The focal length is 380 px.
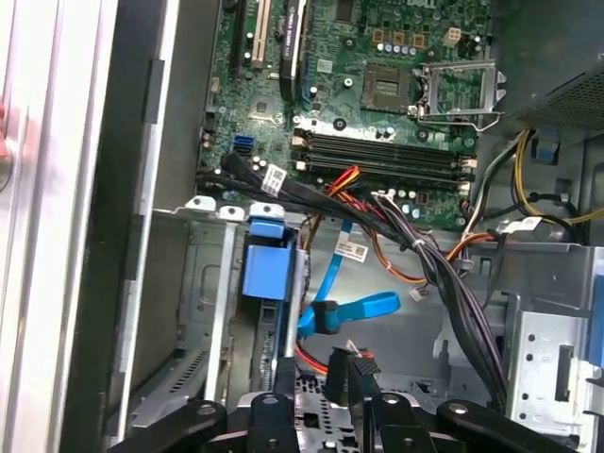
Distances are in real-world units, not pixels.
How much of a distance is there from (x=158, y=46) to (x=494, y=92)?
0.267 m

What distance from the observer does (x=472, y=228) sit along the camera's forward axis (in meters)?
0.322

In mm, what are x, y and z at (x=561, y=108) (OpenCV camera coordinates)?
(193, -90, 273)

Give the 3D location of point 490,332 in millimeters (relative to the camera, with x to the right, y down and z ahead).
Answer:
(122, 65, 238)

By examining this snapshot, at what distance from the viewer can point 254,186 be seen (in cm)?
27.1

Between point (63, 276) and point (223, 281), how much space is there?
0.783 feet

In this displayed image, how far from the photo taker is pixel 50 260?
34.8 cm

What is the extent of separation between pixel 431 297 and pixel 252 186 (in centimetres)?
19.9

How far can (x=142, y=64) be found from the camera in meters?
0.175

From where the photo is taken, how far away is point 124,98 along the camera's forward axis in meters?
0.175

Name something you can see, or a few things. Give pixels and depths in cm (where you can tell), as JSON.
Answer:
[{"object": "disk", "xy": [265, 269], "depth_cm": 19.1}, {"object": "light-blue wire", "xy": [363, 304]}]

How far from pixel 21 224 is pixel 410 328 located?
14.84 inches

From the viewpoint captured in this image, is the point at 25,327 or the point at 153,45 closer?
the point at 153,45

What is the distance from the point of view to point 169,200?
9.77 inches

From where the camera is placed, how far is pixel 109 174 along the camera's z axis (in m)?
0.174

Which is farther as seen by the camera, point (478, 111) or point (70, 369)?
point (478, 111)

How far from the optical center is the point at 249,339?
0.641ft

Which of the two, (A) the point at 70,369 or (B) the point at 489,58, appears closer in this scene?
(A) the point at 70,369
